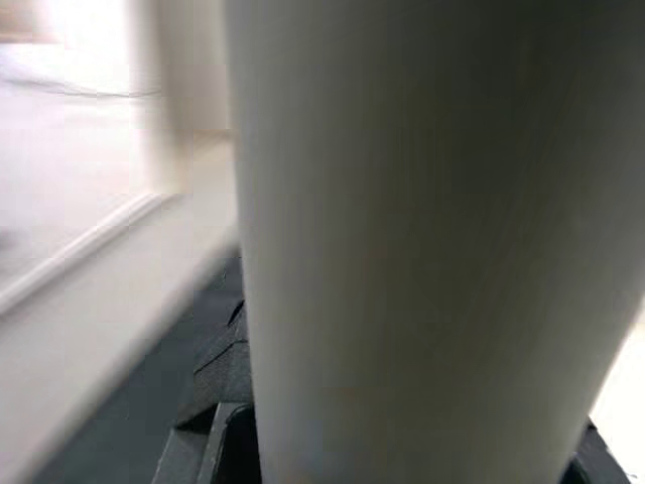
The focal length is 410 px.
If I'm looking through this camera, how far away is the spot at pixel (x=567, y=382)?
A. 5.5 centimeters
B. 2.9 centimeters
A
If I'm looking through this camera, how far away is the spot at pixel (x=425, y=274)?
A. 2.0 centimeters
B. 3.2 centimeters
C. 5.0 centimeters
C
If I'm looking through this camera, how far away is the white tube near (x=423, y=242)?
A. 3.0 centimeters
B. 4.9 centimeters
B
If I'm looking through this camera, how far away is the spot at pixel (x=601, y=101)?
A. 3.1 centimeters
B. 6.5 centimeters
C. 9.3 centimeters
D. 4.5 centimeters
D
If I'm looking through this camera, how far away is the spot at pixel (x=489, y=35)?
A. 4.3 centimeters
B. 2.9 centimeters
C. 9.7 centimeters
D. 6.5 centimeters
A
If I'm looking through this camera, how far away is the spot at pixel (x=569, y=105)?
A. 20.9 centimeters
B. 4.5 centimeters
C. 9.6 centimeters
D. 45.2 centimeters
B
Say the depth of the spot at pixel (x=504, y=100).
A. 4.4 centimeters
B. 3.0 centimeters
A
